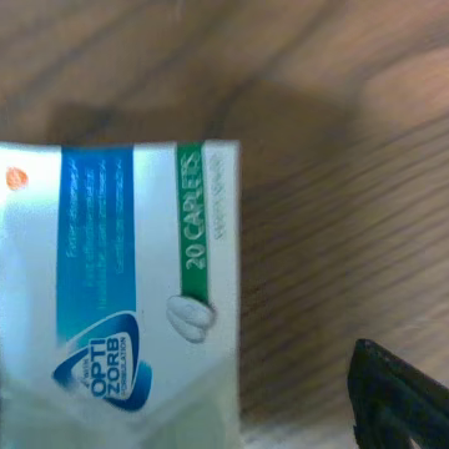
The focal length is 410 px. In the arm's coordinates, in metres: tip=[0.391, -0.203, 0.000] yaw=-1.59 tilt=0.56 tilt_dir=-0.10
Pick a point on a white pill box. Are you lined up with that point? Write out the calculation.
White pill box: at (115, 217)
Where the gripper would land: (181, 371)
Offset right in the picture: about -0.014 m
Offset up in the picture: about 0.034 m
Picture right, in the arm's axes = (cos(yaw), sin(yaw)) = (cos(-1.59), sin(-1.59)) = (-0.019, -1.000)
Picture up, in the arm's axes = (-sin(yaw), cos(yaw)) = (1.000, -0.019)
Move = offset right * picture right + offset up * picture up = -0.014 * (-0.019, -1.000) + 0.034 * (1.000, -0.019) = (0.034, 0.013) m
Goal = tip + move = (0.391, -0.203) + (0.034, 0.013) = (0.425, -0.190) m
Length of the move = sqrt(0.034^2 + 0.013^2) = 0.036 m
Lined up (within 0.02 m)? 0.036 >= 0.02, so no
